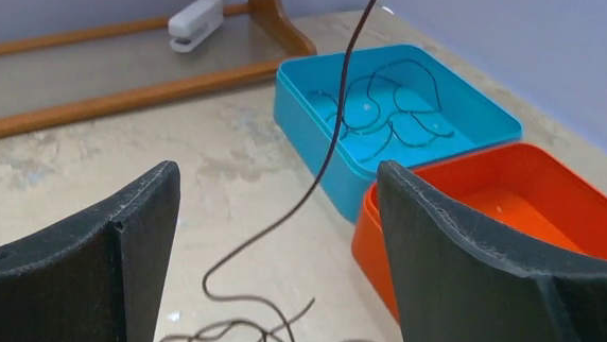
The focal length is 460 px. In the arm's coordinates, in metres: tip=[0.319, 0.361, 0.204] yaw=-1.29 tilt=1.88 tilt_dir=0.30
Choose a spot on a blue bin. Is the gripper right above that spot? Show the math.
Blue bin: pixel (307, 125)
Where the gripper would land: below the image
Gap right in the image ≈ 0.034 m
Gap up in the image ≈ 0.239 m
Image right, in the arm's axes = (cos(yaw), sin(yaw)) = (cos(-1.29), sin(-1.29)) = (0.277, -0.961)
Image up, in the arm's axes = (-sin(yaw), cos(yaw)) = (0.961, 0.277)
Move = gap right × image right + gap up × image up = 0.034 × (0.277, -0.961) + 0.239 × (0.961, 0.277) = (0.239, 0.034) m
Goal = tip + move = (0.319, 0.361) + (0.239, 0.034) = (0.558, 0.395) m
Length of the move = √(0.239² + 0.034²) = 0.241 m
Lined up (within 0.02 m)? 0.241 ≥ 0.02, so no
